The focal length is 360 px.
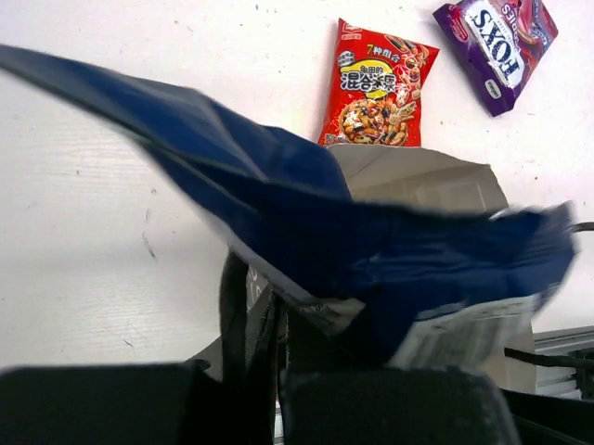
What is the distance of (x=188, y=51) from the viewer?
326 millimetres

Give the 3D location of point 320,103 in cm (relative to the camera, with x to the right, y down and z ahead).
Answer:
(1.8, -12.3, 36.3)

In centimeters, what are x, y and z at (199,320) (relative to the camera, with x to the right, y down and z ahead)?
(-9.6, 8.7, 33.1)

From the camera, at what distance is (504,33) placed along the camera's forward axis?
37.4 cm

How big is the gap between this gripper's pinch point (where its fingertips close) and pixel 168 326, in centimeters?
21.9

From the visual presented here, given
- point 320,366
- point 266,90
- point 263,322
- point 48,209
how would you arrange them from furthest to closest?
point 266,90
point 48,209
point 263,322
point 320,366

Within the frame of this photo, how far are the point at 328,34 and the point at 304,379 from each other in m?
0.39

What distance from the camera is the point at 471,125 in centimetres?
41.7

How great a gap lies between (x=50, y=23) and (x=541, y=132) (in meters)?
0.53

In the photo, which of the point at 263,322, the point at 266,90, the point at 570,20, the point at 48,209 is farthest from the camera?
the point at 570,20

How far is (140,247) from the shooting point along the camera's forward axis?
31.6 centimetres

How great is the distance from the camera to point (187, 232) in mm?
327

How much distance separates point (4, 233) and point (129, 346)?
0.14 metres

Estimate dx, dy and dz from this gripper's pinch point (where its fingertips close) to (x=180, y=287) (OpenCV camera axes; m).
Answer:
(-0.103, 0.032, 0.178)

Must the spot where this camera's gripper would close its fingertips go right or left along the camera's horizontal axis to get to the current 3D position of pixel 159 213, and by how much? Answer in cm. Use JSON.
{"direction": "left", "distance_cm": 12.0}

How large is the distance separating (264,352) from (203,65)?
0.32 meters

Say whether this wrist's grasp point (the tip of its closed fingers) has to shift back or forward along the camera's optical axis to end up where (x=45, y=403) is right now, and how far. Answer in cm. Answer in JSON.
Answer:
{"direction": "back", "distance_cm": 11.6}

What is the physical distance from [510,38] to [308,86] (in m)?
0.22

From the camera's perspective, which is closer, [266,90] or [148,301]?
[148,301]

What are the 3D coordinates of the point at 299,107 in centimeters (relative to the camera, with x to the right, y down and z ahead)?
(-0.4, -11.7, 35.7)

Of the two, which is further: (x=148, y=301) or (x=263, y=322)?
(x=148, y=301)

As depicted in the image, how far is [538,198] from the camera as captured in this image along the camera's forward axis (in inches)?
17.54

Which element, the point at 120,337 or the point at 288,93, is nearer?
the point at 120,337

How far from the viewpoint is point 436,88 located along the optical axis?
1.320ft

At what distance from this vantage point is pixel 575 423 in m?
0.07

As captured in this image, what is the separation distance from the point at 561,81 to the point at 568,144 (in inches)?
3.17

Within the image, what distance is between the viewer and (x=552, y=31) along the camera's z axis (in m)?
0.44
